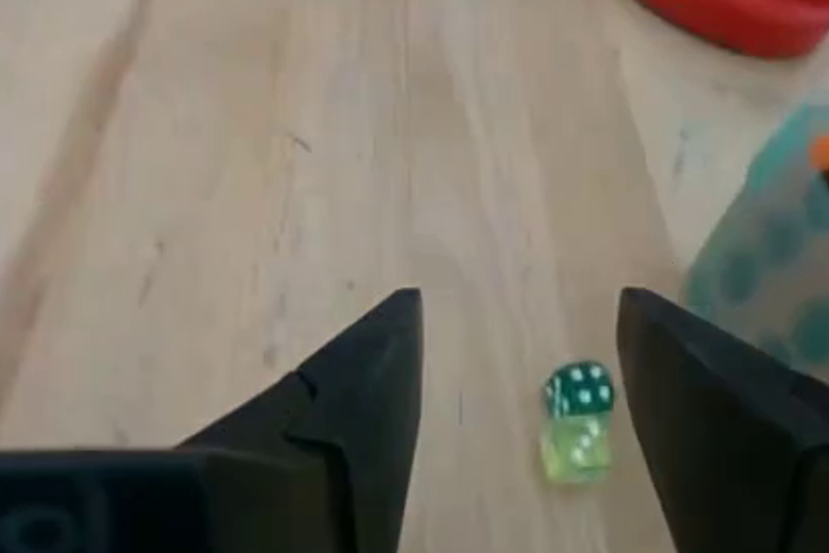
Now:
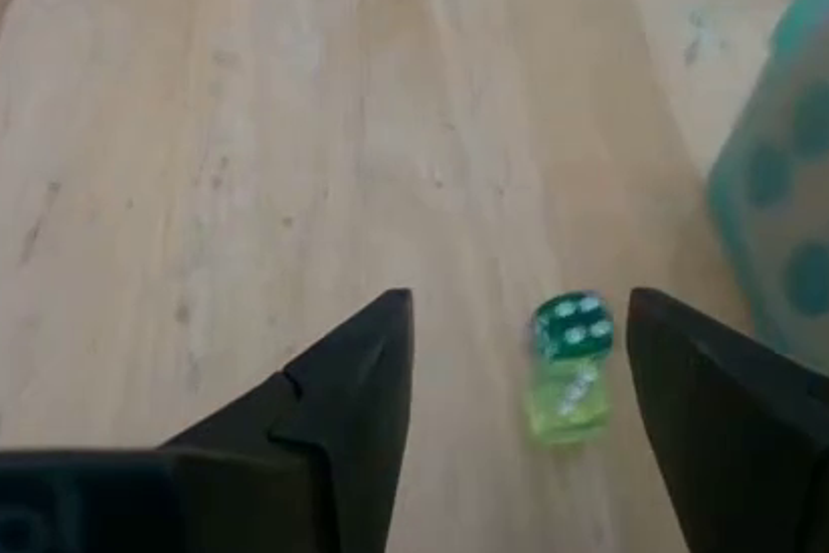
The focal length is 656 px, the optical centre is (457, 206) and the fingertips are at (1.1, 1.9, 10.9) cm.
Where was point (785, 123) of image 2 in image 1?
[754, 239]
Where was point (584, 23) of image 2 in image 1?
[591, 129]
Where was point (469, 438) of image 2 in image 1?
[494, 479]
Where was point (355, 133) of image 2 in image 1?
[404, 214]
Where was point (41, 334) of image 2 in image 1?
[157, 367]
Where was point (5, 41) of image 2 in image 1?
[120, 111]
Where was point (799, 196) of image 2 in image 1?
[763, 298]
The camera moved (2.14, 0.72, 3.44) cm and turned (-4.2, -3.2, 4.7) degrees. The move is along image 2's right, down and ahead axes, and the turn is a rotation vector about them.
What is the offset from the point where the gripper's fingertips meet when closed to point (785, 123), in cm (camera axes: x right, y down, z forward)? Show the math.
In image 1: (754, 239)
Lens distortion: small
Without the rotation = (754, 239) rotated by (4.2, 3.2, -4.7) degrees = (799, 165)
Parallax in y = 165 - 123 = 42 px
Pixels from centre = 165 - 206 = -41 px
Depth = (focal length × move down - pixels from centre × move ahead) / parallax = (656 × 0.72 - (-41) × 3.44) / 42 = (472.32 - (-141.04)) / 42 = 613.36 / 42 = 14.6 cm
Right of the camera = (x - centre x) × depth / focal length = (785 - 457) × 14.6 / 656 = 7.3 cm
Down from the camera = (y - centre y) × depth / focal length = (123 - 206) × 14.6 / 656 = -1.8 cm
From the fingertips = (right, down, depth) - fingertips = (7.3, -1.8, 14.6) - (1.1, 1.9, 10.9) = (6.2, -3.7, 3.7) cm
Between the fingers? no
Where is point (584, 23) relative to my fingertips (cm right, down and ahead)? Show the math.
In image 1: (591, 129)
Lens distortion: small
Without the rotation = (591, 129) rotated by (4.2, 3.2, -4.7) degrees = (623, 66)
Parallax in y = 66 - 23 = 43 px
Pixels from centre = 66 - 206 = -140 px
Depth = (focal length × move down - pixels from centre × move ahead) / parallax = (656 × 0.72 - (-140) × 3.44) / 43 = (472.32 - (-481.6)) / 43 = 953.92 / 43 = 22.2 cm
Right of the camera = (x - centre x) × depth / focal length = (584 - 457) × 22.2 / 656 = 4.3 cm
Down from the camera = (y - centre y) × depth / focal length = (23 - 206) × 22.2 / 656 = -6.2 cm
From the fingertips = (right, down, depth) - fingertips = (4.3, -6.2, 22.2) - (1.1, 1.9, 10.9) = (3.2, -8.1, 11.3) cm
Between the fingers? no
